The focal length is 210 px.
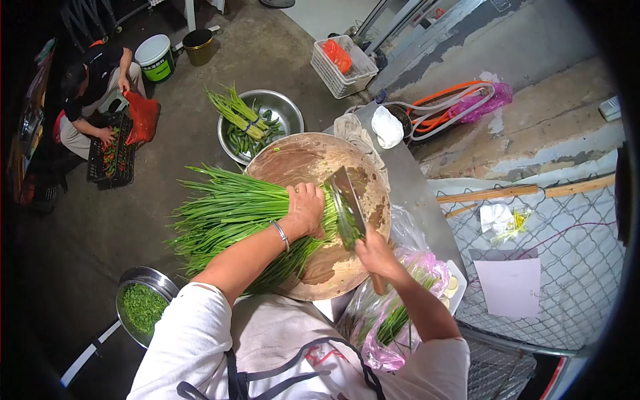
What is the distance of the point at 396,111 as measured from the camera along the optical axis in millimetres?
1469

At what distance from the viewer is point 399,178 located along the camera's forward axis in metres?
0.78

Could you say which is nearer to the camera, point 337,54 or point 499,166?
point 499,166

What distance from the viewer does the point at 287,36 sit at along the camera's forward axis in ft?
5.06

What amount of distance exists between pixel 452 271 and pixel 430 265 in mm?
315

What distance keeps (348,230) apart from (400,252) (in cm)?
29.7

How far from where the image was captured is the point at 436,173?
0.93 metres

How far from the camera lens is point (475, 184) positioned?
2.343 feet

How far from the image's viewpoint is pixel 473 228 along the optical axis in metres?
0.85

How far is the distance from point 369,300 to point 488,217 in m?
0.68

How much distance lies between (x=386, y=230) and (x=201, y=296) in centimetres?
56.4

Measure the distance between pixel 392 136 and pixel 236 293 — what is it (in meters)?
0.71

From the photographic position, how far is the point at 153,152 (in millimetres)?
1088

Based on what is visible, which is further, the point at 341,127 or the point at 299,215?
the point at 341,127

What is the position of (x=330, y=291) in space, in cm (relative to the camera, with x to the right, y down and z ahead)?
(4.0, 27.7, 54.6)

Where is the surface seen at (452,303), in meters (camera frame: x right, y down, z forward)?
(0.647, 0.515, 0.729)

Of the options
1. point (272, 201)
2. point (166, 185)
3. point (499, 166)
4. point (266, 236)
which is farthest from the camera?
point (166, 185)

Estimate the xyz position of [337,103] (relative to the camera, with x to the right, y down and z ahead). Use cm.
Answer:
(17.7, -77.1, 160.8)

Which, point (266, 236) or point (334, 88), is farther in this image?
point (334, 88)

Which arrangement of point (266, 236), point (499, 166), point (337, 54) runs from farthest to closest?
point (337, 54) > point (499, 166) > point (266, 236)

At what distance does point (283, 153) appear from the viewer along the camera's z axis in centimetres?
54.1

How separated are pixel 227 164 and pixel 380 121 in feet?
3.08

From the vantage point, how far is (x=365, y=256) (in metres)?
0.40
